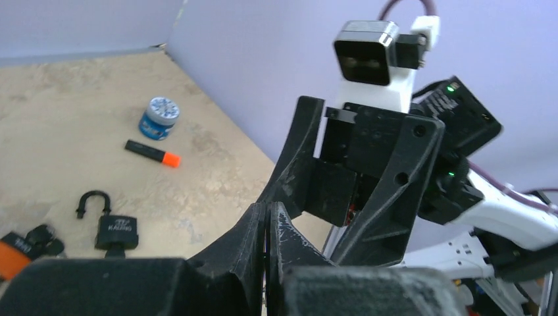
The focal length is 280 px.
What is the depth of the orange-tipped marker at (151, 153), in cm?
52.5
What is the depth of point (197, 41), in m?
0.81
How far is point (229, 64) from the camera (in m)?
0.80
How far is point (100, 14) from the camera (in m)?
0.60
